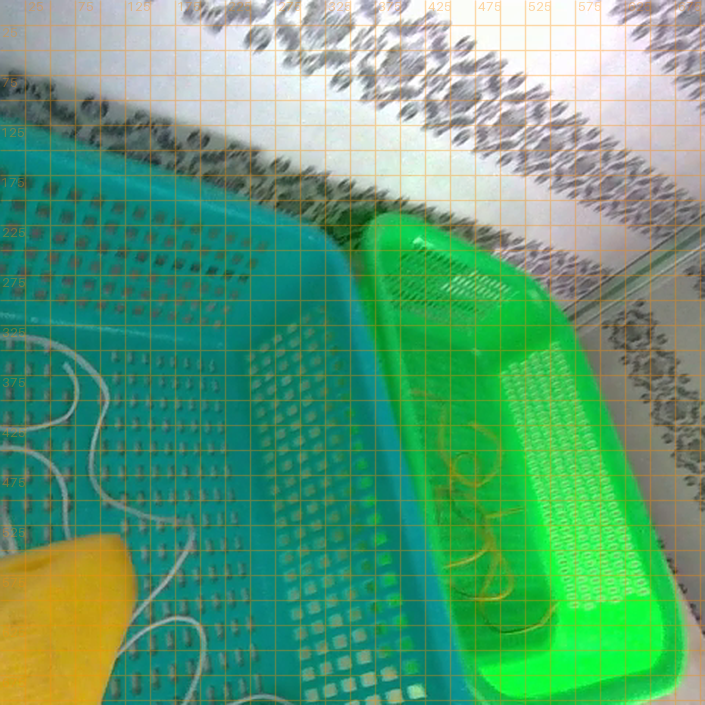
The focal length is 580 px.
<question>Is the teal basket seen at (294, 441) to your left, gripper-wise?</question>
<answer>Yes</answer>
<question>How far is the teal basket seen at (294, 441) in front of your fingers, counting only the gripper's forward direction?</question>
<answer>227 mm</answer>
